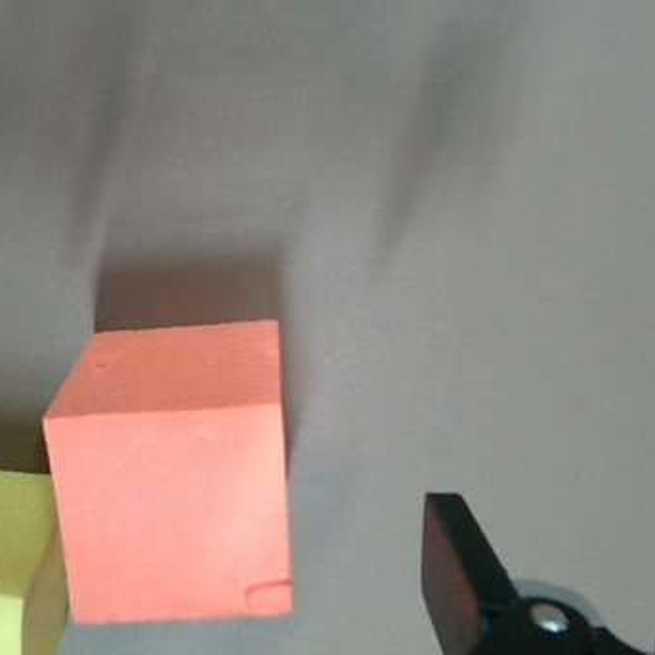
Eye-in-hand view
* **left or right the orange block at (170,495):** Left
